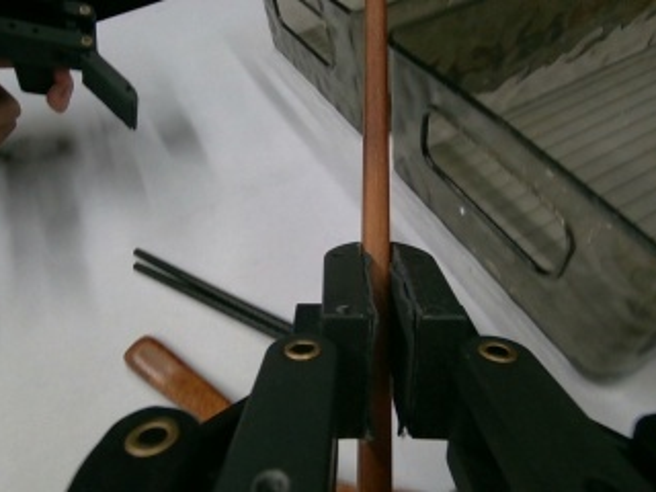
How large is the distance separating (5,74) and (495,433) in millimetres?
473

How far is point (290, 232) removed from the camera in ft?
0.769

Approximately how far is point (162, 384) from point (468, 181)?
0.178 metres

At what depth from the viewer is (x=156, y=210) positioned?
0.853 ft

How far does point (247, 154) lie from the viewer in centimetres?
27.9

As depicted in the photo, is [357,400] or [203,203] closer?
[357,400]

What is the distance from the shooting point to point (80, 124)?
327mm

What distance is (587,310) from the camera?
14.9cm

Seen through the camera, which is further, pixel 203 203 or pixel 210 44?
pixel 210 44

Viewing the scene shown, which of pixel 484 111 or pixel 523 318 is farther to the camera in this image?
pixel 523 318

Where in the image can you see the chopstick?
(374, 124)

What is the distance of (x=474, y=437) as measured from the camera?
6.6 centimetres

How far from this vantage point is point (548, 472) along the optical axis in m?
0.046

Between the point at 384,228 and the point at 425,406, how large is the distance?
0.040 metres

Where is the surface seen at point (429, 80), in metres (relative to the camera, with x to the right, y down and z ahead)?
(0.040, -0.065, 0.175)

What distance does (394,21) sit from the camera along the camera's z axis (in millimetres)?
213

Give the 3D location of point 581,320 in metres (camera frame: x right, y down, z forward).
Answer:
(0.088, 0.026, 0.155)

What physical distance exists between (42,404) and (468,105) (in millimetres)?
216
